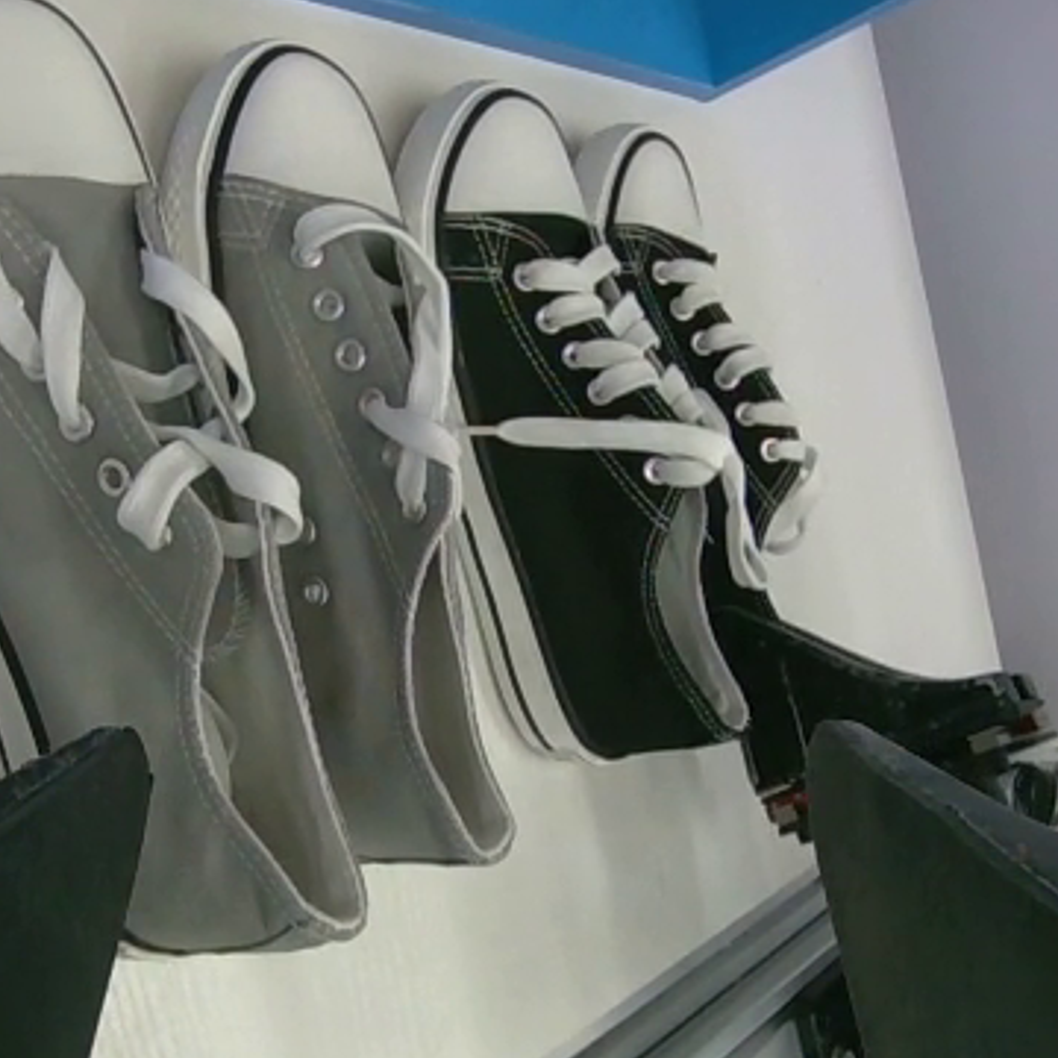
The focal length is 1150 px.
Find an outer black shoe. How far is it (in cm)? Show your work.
Location: (598, 456)
Edge pixels: (528, 99), (637, 751)
Size in pixels = √((637 - 528)² + (751 - 99)²) = 661 px
Actual size ≈ 24.1 cm
Depth = focal length × actual size / size in pixels = 1150 × 24.1 / 661 = 41.9 cm
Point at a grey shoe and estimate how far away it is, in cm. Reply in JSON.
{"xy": [92, 518], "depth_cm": 26.5}
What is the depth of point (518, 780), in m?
0.433
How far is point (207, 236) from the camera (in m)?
0.328
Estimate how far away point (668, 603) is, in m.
0.405
